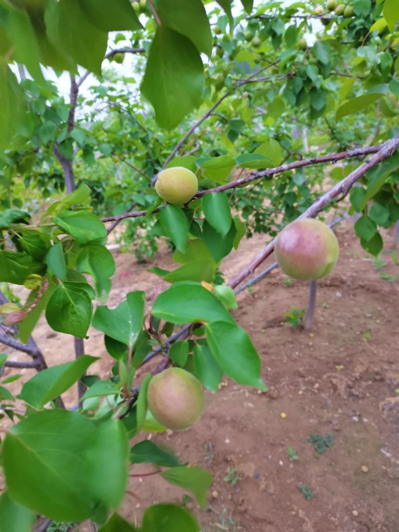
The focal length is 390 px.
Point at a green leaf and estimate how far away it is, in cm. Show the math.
Position in the image: (173, 77)
Edges: (172, 30), (173, 127)
Span in the image = √((173 − 172)² + (127 − 30)²) = 97 px
Physical span ≈ 6.4 cm
Depth = focal length × physical span / span in the image = 390 × 6.4 / 97 = 25.7 cm
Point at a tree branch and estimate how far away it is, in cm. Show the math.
Position in the image: (267, 173)
Edges: (103, 220), (382, 145)
Span in the image = √((382 − 103)² + (220 − 145)²) = 289 px
Physical span ≈ 26.2 cm
Depth = focal length × physical span / span in the image = 390 × 26.2 / 289 = 35.4 cm
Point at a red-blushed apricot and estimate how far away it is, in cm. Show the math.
Position in the image: (306, 249)
Edges: (274, 249), (339, 250)
Span in the image = √((339 − 274)² + (250 − 249)²) = 65 px
Physical span ≈ 5.4 cm
Depth = focal length × physical span / span in the image = 390 × 5.4 / 65 = 32.4 cm
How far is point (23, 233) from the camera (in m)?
0.321
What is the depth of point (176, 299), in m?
0.254
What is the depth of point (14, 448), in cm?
21.1
